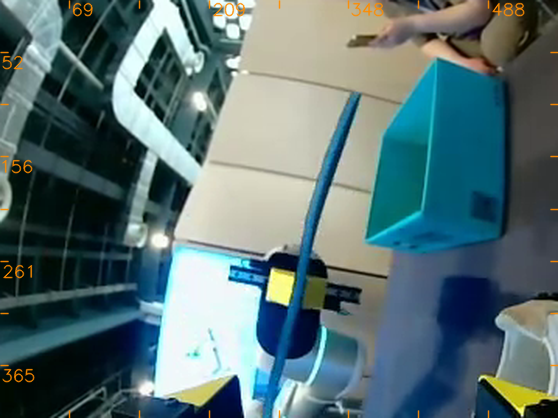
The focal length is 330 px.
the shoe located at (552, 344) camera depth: 0.17 m
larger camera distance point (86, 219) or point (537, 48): Point (86, 219)
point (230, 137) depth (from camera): 2.45 m
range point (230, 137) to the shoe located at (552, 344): 2.44 m
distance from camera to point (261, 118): 2.47 m
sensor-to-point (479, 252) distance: 0.46 m
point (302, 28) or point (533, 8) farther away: Point (302, 28)
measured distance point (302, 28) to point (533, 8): 1.94 m
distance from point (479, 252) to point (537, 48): 0.38 m
